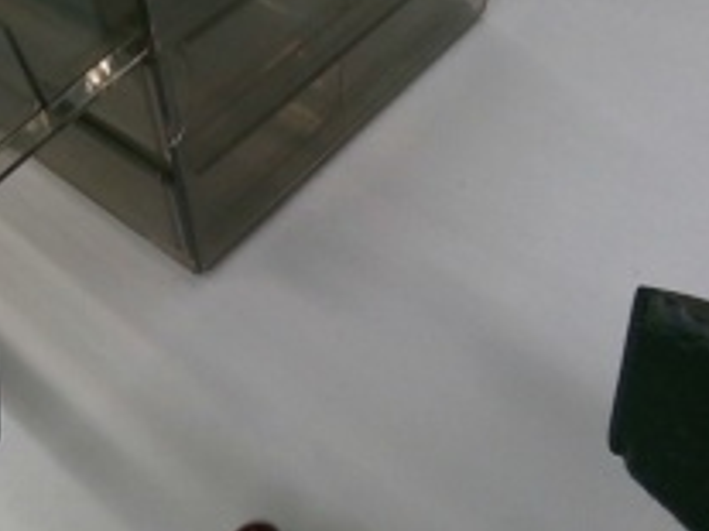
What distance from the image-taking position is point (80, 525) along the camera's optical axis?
0.150 metres

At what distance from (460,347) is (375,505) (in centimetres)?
4.3

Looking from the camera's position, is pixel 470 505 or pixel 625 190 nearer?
pixel 470 505

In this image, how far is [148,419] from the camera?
0.540 ft

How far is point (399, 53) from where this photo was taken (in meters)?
0.212

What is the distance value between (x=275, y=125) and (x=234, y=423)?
0.070 m

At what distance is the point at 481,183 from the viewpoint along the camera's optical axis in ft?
0.685

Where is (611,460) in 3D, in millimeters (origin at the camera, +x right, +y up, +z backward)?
(52, -41, -166)

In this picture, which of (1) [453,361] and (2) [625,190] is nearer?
(1) [453,361]

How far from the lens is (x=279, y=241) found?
0.195m

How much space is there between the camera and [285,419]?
167 millimetres

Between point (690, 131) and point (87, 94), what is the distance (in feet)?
0.551

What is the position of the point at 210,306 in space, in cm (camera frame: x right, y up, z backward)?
(-3.6, -1.0, -18.3)

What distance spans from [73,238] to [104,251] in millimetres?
10

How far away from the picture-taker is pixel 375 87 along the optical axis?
210 millimetres

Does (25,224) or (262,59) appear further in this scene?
(25,224)

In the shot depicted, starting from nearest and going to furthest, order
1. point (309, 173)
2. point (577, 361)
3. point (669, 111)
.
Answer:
point (577, 361) < point (309, 173) < point (669, 111)

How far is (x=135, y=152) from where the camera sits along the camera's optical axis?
16.0 cm

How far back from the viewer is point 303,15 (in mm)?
163

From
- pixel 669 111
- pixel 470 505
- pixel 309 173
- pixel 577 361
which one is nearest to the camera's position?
pixel 470 505

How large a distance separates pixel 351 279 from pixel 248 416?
0.044m

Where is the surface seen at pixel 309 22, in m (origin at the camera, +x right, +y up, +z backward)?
(-0.010, 0.054, -0.167)
